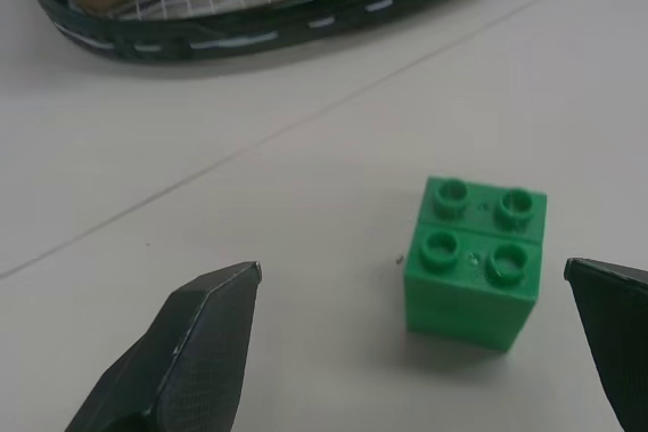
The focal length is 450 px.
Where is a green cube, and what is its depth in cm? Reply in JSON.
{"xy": [474, 258], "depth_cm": 10.3}
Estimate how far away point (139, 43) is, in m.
0.206
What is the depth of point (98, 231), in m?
0.160
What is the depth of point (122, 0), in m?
0.237
